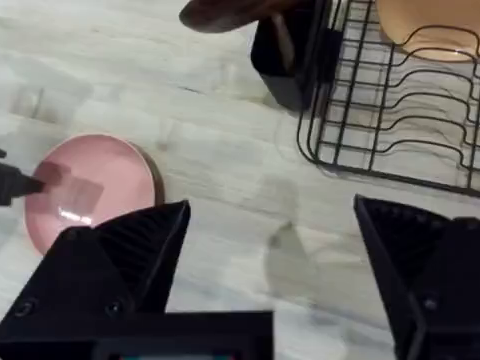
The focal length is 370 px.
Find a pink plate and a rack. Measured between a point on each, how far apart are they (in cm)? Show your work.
Pink plate: at (95, 174), depth ≈ 49.0 cm
Rack: at (466, 126), depth ≈ 43.5 cm
Offset across the image ≈ 47.1 cm
Depth offset = 49.0 - 43.5 = 5.5 cm
Distance = √(offset across the image² + depth offset²) = √(47.1² + 5.5²) = 47.4 cm
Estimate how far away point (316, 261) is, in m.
0.43
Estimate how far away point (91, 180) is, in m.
0.49
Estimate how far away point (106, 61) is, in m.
0.52
